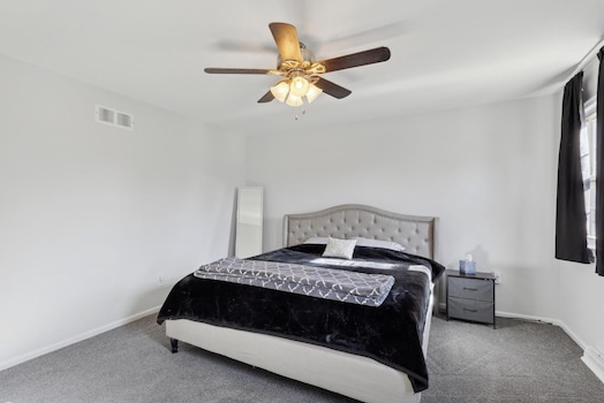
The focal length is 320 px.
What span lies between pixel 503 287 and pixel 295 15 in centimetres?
373

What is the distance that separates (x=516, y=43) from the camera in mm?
2519

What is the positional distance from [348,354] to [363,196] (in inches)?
110

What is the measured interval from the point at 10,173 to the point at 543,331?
525 centimetres

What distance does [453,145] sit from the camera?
4127mm

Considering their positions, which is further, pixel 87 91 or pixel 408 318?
pixel 87 91

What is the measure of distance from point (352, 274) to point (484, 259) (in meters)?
2.30

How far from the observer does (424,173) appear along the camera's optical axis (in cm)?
426

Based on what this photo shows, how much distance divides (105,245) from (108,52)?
191 centimetres

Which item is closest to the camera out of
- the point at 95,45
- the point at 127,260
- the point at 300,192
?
the point at 95,45

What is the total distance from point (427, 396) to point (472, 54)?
2634 millimetres

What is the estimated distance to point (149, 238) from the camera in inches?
150

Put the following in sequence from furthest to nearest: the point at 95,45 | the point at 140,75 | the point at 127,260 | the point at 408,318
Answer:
the point at 127,260, the point at 140,75, the point at 95,45, the point at 408,318

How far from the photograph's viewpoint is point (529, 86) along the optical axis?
3441mm

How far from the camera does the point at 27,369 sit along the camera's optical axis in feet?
8.18

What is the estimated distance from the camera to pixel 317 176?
492 cm

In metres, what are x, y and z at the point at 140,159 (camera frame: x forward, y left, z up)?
(3.69, 1.88, 0.48)

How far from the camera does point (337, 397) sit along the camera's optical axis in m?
2.21

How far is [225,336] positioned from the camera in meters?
2.51

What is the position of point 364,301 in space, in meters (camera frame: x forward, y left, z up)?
(2.12, -0.41, -0.66)

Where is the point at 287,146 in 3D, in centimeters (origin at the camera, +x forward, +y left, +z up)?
(517, 24, 87)

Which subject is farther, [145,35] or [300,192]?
[300,192]

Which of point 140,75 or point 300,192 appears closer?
point 140,75
